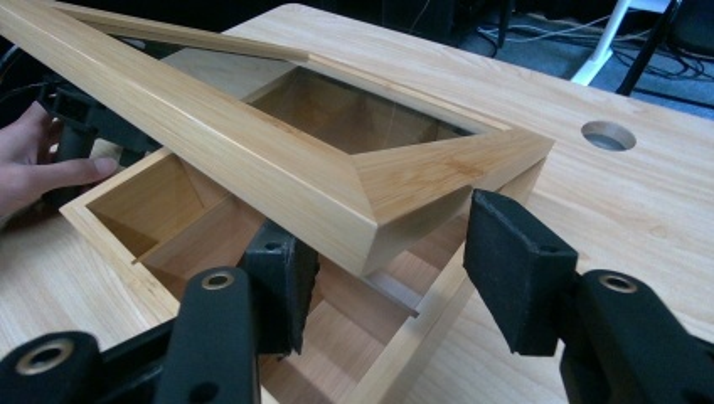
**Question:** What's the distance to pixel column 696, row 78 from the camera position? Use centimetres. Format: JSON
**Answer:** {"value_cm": 144.0}

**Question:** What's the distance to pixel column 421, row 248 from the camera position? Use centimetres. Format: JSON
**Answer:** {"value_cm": 26.4}

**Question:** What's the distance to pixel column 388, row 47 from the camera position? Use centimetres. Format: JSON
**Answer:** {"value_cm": 51.8}

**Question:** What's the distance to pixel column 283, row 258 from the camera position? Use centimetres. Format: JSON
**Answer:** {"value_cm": 7.2}

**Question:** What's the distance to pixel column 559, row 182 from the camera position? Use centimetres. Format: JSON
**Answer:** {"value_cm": 32.9}

